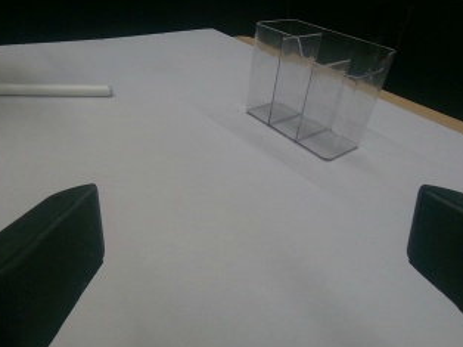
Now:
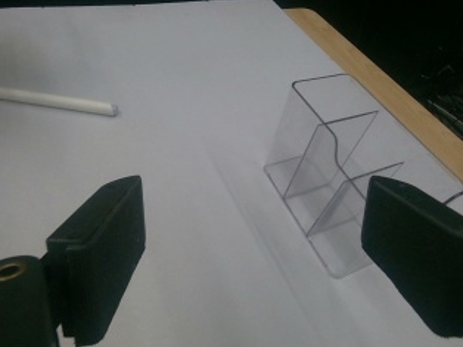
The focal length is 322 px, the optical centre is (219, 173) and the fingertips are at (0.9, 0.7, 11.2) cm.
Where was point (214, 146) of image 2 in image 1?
[200, 105]
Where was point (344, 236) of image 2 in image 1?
[325, 139]
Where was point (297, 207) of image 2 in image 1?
[281, 128]
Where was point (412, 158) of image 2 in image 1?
[357, 56]
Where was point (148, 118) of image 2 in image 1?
[139, 96]
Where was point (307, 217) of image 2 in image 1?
[291, 132]
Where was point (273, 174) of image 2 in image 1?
[255, 113]
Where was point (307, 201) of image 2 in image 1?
[288, 124]
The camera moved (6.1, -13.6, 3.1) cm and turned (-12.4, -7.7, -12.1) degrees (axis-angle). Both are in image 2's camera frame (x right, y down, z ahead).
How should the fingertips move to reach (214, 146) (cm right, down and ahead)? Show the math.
In image 1: (200, 105)
Lens distortion: small
Without the rotation = (200, 105) rotated by (12.4, 7.7, 12.1) degrees = (267, 29)
Parallax in y = 29 - 146 = -117 px
Pixels from centre = 29 - 173 = -144 px
Depth = (focal length * move down - pixels from centre * move ahead) / parallax = (322 * (-13.6) - (-144) * 3.1) / (-117) = (-4379.2 - (-446.4)) / (-117) = -3932.8 / (-117) = 33.6 cm
Right of the camera = (x - centre x) * depth / focal length = (214 - 219) * 33.6 / 322 = -0.5 cm
Down from the camera = (y - centre y) * depth / focal length = (146 - 173) * 33.6 / 322 = -2.8 cm
From the fingertips = (right, down, depth) - fingertips = (-0.5, -2.8, 33.6) - (0.9, 0.7, 11.2) = (-1.4, -3.5, 22.4) cm
Would the fingertips close on that exact spot? no
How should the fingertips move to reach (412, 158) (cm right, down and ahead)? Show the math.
In image 1: (357, 56)
Lens distortion: small
Without the rotation = (357, 56) rotated by (12.4, 7.7, 12.1) degrees = (465, 0)
Parallax in y = 0 - 158 = -158 px
Pixels from centre = 0 - 173 = -173 px
Depth = (focal length * move down - pixels from centre * move ahead) / parallax = (322 * (-13.6) - (-173) * 3.1) / (-158) = (-4379.2 - (-536.3)) / (-158) = -3842.9 / (-158) = 24.3 cm
Right of the camera: about 14.7 cm
Down from the camera: about -1.2 cm
From the fingertips = (right, down, depth) - fingertips = (14.7, -1.2, 24.3) - (0.9, 0.7, 11.2) = (13.8, -1.9, 13.1) cm
Would the fingertips close on that exact spot? no
